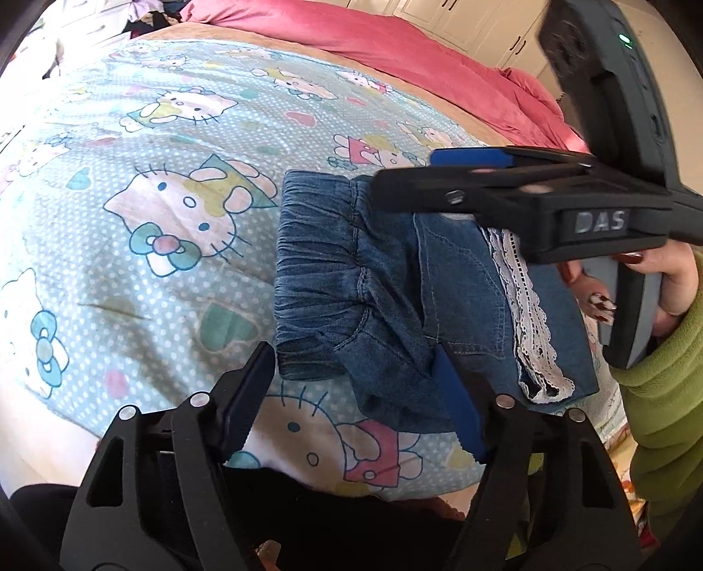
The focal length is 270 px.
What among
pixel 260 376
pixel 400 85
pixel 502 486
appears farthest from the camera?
pixel 400 85

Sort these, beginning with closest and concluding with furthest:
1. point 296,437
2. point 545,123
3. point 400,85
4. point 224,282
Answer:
point 296,437 < point 224,282 < point 400,85 < point 545,123

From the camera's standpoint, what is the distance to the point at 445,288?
0.173 meters

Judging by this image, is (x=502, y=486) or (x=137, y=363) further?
(x=137, y=363)

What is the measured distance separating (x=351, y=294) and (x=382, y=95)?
0.457m

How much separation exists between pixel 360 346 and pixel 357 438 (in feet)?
0.201

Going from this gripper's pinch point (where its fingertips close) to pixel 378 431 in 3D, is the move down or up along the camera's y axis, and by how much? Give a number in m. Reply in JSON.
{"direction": "down", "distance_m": 0.048}

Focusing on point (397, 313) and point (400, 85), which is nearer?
point (397, 313)

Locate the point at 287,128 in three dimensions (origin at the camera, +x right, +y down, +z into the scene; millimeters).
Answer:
(-65, -154, 239)

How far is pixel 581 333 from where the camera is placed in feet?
0.767

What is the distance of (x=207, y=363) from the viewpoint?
112 millimetres

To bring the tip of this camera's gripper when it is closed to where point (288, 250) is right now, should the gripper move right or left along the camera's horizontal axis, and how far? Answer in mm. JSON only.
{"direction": "left", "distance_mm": 26}

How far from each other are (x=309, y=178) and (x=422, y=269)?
0.077 meters

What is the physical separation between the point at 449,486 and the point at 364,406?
0.098 meters

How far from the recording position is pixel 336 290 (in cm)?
10.9

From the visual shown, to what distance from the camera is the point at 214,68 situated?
0.864 ft

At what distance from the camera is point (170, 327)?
113mm

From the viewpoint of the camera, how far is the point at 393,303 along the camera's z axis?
0.379 ft

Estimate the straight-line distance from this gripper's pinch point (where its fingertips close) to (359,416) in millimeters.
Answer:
38

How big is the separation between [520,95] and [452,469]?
4.326 ft

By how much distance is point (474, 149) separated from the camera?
6.21 inches

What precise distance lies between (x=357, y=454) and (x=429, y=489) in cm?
6.8

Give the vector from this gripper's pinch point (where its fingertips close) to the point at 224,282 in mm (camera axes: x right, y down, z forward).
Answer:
(-68, -34, 4)

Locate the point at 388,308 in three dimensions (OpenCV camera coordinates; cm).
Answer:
(1.6, 1.2, 11.1)

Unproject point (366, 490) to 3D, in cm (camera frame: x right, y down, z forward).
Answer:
(0.9, 11.5, 11.5)

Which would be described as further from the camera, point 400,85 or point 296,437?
point 400,85

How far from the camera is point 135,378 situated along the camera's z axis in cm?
9.3
